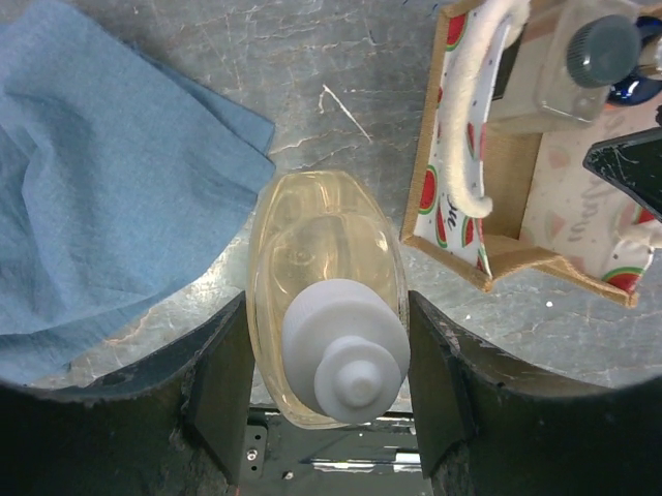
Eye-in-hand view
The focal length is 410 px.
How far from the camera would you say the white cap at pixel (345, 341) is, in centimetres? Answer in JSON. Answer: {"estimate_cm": 9.7}
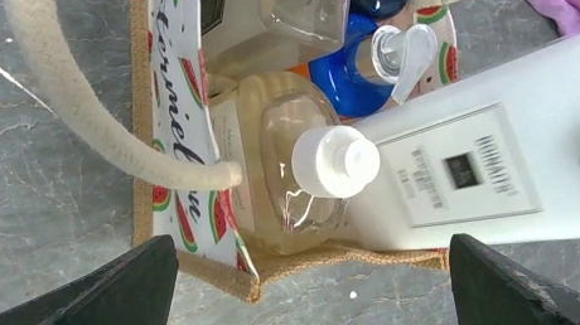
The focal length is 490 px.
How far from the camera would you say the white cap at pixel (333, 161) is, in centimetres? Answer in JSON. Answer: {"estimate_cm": 19.9}
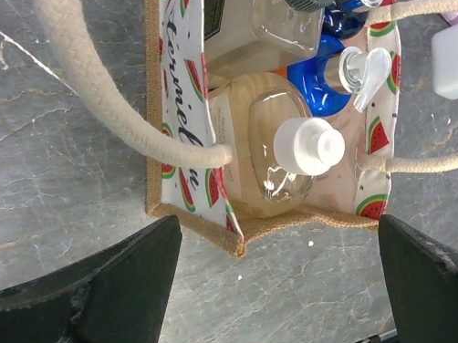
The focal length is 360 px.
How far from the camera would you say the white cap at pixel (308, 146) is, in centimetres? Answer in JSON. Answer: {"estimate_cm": 17.9}
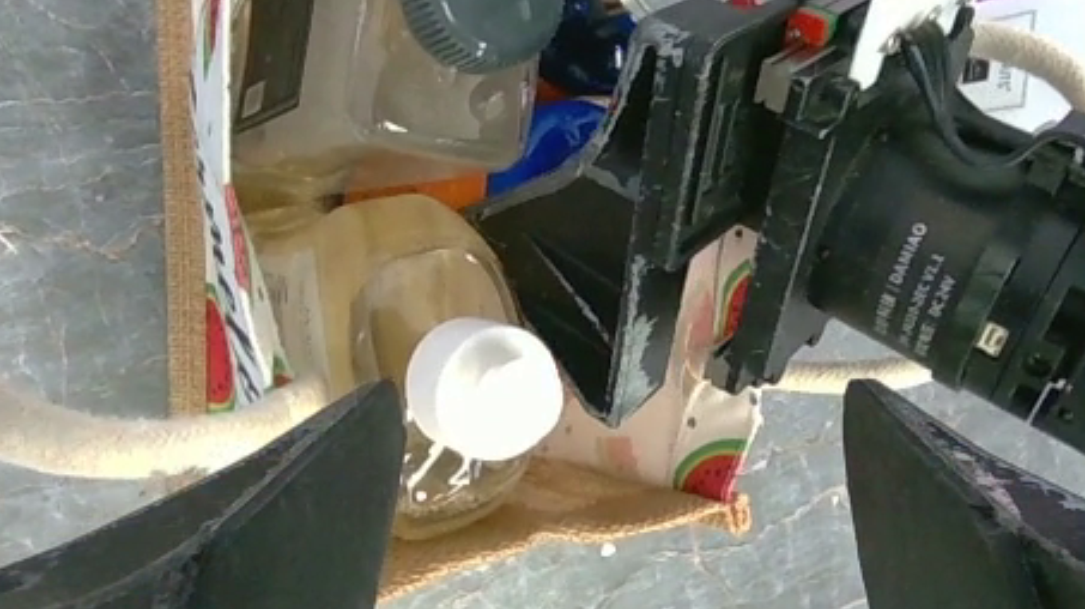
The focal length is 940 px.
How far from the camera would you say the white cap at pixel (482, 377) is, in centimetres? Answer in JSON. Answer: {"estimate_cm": 20.1}
